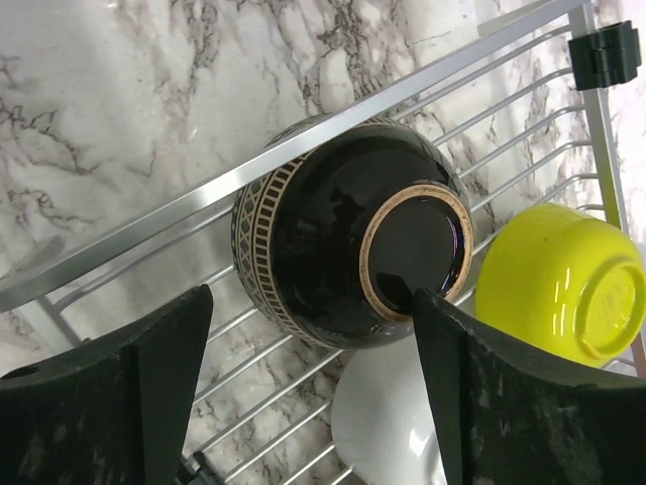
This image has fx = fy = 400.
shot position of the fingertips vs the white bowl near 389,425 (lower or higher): higher
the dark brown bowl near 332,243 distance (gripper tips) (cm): 2.5
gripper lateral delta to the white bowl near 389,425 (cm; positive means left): -3.5
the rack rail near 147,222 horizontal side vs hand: left
